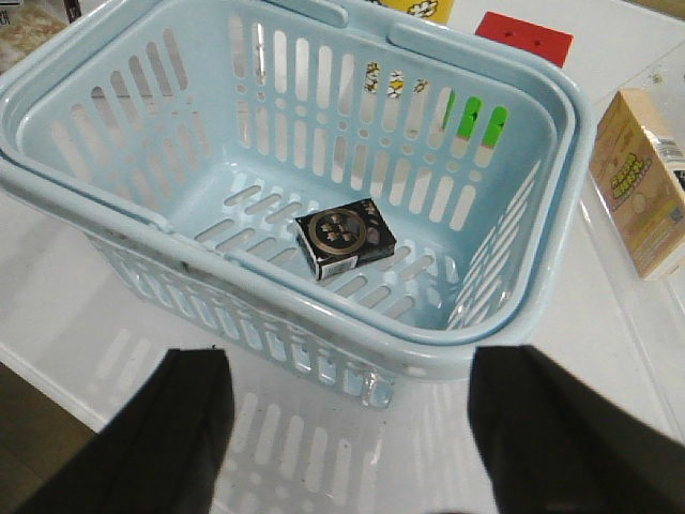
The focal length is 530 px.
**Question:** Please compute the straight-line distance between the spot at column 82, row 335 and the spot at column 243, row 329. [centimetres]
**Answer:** About 14.3 centimeters.

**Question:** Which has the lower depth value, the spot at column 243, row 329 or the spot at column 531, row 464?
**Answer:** The spot at column 531, row 464.

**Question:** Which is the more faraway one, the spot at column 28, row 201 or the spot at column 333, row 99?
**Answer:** The spot at column 333, row 99.

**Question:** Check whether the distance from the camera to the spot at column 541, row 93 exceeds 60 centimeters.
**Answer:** No.

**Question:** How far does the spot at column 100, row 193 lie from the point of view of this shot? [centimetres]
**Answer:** About 26.4 centimeters.

